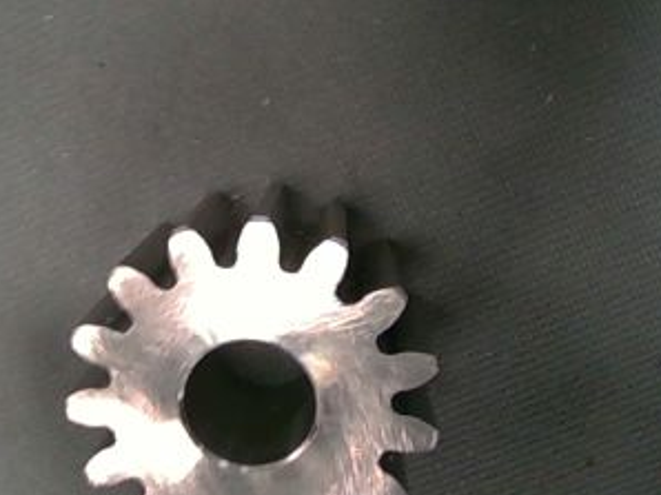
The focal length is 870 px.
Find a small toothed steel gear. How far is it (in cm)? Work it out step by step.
Location: (258, 300)
Edge pixels: (69, 396), (393, 396)
Size in the image = 393 − 69 = 324 px
Real size ≈ 3.6 cm
Distance = focal length × real size / size in the image = 870 × 3.6 / 324 = 9.7 cm
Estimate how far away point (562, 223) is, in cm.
11.3
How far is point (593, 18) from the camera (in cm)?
10.7
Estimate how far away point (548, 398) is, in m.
0.118
